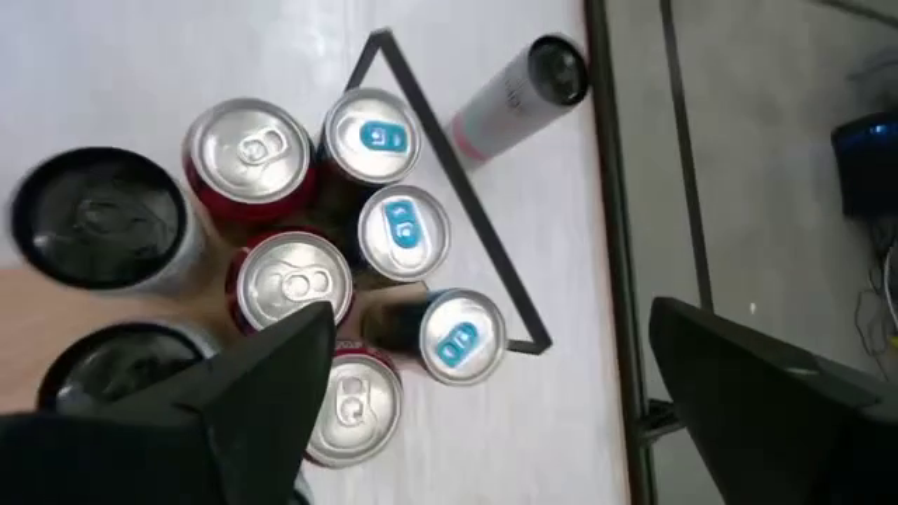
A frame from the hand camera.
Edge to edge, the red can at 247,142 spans 5.8 cm.
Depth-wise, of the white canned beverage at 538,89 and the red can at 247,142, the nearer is the red can.
